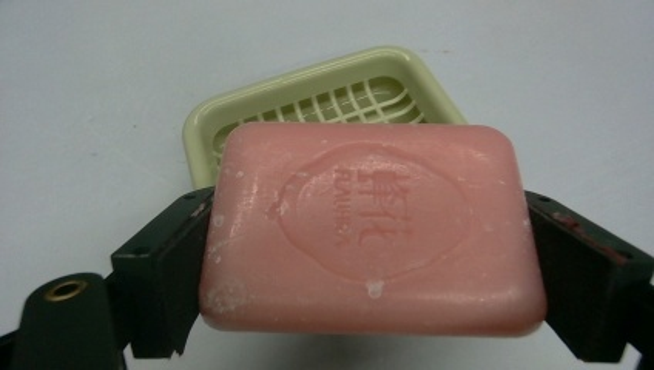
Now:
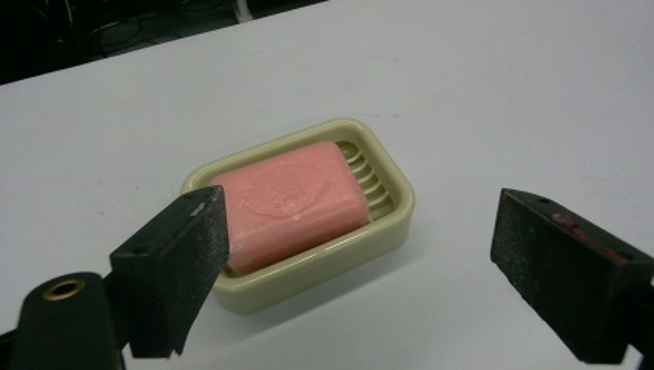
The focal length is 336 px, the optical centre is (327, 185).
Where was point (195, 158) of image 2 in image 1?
[203, 93]
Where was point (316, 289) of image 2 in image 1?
hidden
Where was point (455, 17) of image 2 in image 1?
out of view
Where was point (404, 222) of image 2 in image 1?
hidden
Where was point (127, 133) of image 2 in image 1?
[125, 62]
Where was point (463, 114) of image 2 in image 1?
[532, 52]
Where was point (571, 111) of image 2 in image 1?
out of view
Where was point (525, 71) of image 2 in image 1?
out of view
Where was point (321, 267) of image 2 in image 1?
hidden
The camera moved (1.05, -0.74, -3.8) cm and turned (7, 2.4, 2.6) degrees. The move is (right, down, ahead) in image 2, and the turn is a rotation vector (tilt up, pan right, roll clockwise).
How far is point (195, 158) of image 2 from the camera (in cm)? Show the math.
Same point in image 1: (203, 93)
Lens distortion: small
With the camera's turn undone = (203, 93) rotated by (-7, -2.4, -2.6) degrees = (187, 141)
Parallax in y = 141 - 158 = -17 px
Pixels from centre = 141 - 185 = -44 px
Depth = (focal length × move down - pixels from centre × move ahead) / parallax = (336 × (-0.74) - (-44) × (-3.8)) / (-17) = (-248.64 - 167.2) / (-17) = -415.84 / (-17) = 24.5 cm
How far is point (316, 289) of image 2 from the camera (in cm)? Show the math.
Same point in image 1: hidden, so can't triangulate
Estimated depth ≈ 19.0 cm
